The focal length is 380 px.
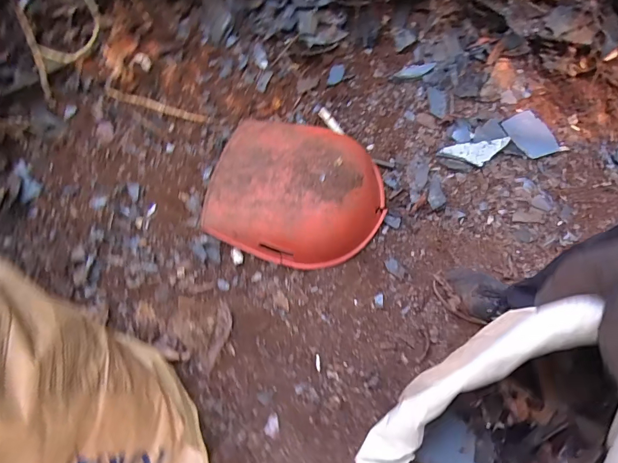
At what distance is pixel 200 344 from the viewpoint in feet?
2.573

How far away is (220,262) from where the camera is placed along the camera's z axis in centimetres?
92.1

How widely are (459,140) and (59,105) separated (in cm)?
104.2

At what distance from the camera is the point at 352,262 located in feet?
2.965

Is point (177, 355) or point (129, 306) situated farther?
point (129, 306)

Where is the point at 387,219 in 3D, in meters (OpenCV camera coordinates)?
(0.198, -0.029, 0.959)

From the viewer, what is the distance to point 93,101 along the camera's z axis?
101.9 centimetres

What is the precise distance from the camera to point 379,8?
1.061 metres

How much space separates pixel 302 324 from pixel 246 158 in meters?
0.404

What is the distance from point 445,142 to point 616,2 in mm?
458

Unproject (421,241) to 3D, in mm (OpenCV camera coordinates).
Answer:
(276, 24, 932)

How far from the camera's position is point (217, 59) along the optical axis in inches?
43.22

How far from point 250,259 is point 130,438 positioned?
19.83 inches

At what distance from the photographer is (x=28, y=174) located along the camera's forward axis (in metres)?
0.910

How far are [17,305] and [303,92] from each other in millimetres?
859

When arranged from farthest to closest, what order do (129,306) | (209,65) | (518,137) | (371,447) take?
(209,65) > (518,137) > (129,306) > (371,447)

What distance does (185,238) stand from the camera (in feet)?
3.014

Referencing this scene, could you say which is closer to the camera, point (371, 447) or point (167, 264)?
point (371, 447)

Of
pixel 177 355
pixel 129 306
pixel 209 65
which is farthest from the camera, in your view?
pixel 209 65

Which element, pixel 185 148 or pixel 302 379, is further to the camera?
pixel 185 148

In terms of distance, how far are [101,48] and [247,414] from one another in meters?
0.989

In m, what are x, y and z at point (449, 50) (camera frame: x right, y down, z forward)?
(0.396, -0.509, 1.072)

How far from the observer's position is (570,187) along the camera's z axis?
3.010 ft
